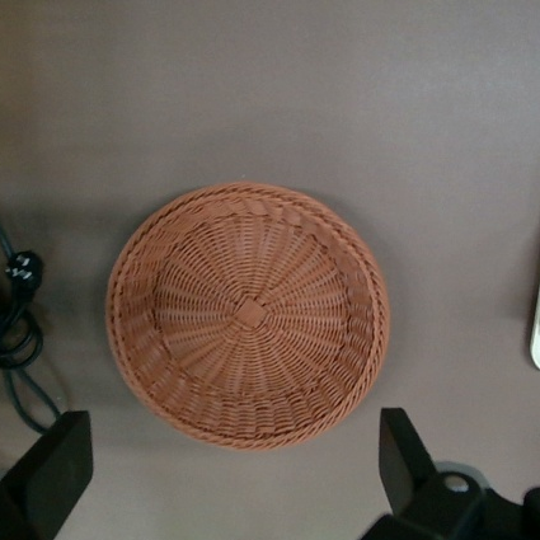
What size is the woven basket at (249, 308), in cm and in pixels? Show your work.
Physical span ~ 28.9 cm
Edges: (107, 316), (388, 316)
Span in the image = 388 - 107 = 281 px
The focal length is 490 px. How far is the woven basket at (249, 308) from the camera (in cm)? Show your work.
Distance = focal length * physical span / span in the image = 490 * 28.9 / 281 = 50.4 cm
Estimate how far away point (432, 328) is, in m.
0.57
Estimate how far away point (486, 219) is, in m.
0.54
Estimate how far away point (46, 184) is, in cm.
53.5
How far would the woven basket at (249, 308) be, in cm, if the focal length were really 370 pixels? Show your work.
Distance = focal length * physical span / span in the image = 370 * 28.9 / 281 = 38.1 cm
